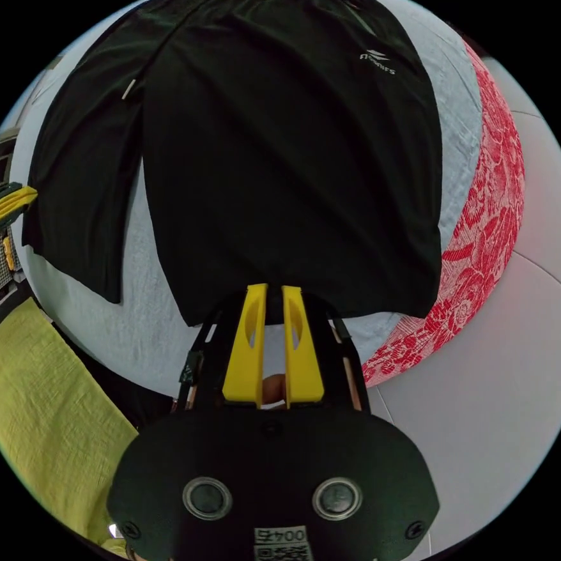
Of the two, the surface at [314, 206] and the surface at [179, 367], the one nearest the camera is the surface at [314, 206].
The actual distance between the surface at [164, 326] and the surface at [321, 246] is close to 0.27 m.
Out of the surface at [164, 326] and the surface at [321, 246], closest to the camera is the surface at [321, 246].
